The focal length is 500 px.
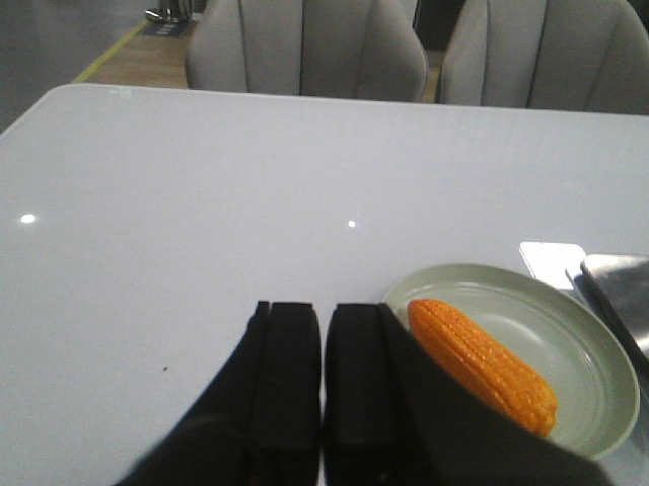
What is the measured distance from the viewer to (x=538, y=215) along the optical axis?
0.600m

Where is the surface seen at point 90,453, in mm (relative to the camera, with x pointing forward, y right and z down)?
(332, -155, 154)

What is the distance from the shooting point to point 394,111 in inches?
32.65

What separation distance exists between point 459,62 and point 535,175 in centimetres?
45.3

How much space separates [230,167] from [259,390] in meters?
0.583

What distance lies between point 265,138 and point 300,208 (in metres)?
0.183

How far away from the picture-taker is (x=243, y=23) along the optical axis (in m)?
1.021

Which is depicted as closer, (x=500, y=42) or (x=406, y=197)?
(x=406, y=197)

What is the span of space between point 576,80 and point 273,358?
122.0 cm

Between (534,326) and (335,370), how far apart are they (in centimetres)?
40.1

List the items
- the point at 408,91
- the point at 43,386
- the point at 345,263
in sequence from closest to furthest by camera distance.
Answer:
1. the point at 43,386
2. the point at 345,263
3. the point at 408,91

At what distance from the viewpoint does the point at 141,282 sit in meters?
0.462

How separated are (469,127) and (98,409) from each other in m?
0.656

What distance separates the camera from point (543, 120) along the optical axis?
2.744ft

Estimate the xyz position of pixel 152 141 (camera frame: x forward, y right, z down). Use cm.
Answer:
(68.4, -23.7, -10.9)

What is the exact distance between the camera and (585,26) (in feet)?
3.555

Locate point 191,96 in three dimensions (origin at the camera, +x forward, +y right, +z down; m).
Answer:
(0.818, -0.220, -0.203)

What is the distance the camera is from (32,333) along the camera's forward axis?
1.337 feet

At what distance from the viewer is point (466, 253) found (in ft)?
1.741

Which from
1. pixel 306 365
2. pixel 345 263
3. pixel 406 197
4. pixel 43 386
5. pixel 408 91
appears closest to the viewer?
pixel 306 365

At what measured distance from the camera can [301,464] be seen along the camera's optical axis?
0.072 meters

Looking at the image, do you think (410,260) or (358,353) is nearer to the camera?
(358,353)

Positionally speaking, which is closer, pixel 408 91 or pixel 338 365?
pixel 338 365
